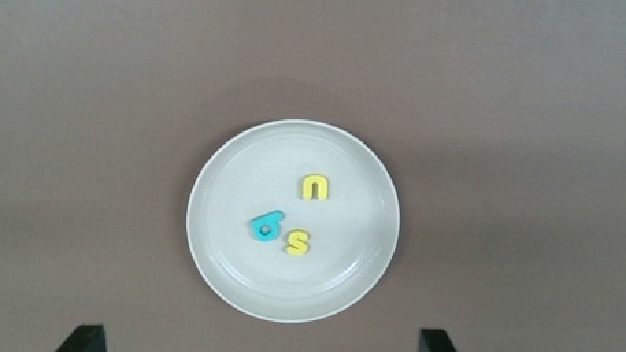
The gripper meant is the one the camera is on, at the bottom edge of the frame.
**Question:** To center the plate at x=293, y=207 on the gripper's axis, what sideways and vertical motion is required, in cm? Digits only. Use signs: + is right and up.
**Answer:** (0.6, -3.8)

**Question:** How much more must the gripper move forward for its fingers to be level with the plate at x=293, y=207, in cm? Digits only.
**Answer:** 34.4

